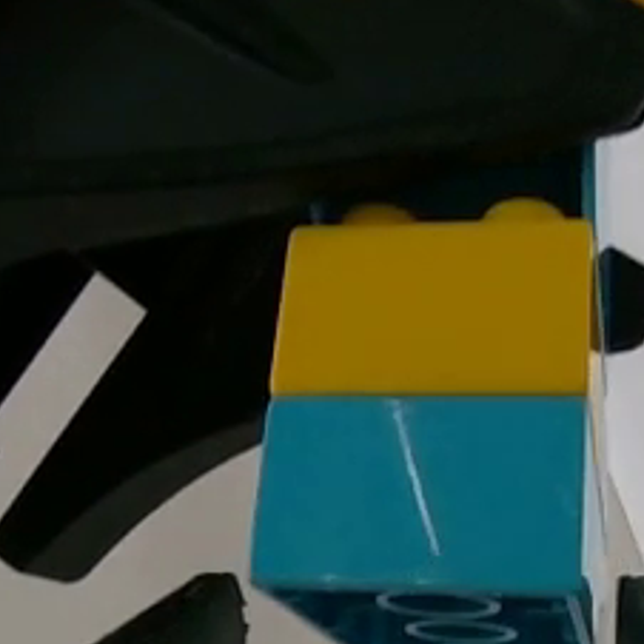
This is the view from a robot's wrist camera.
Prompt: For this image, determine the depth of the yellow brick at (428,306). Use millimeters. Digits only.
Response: 110

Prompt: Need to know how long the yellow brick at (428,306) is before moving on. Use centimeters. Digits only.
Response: 3

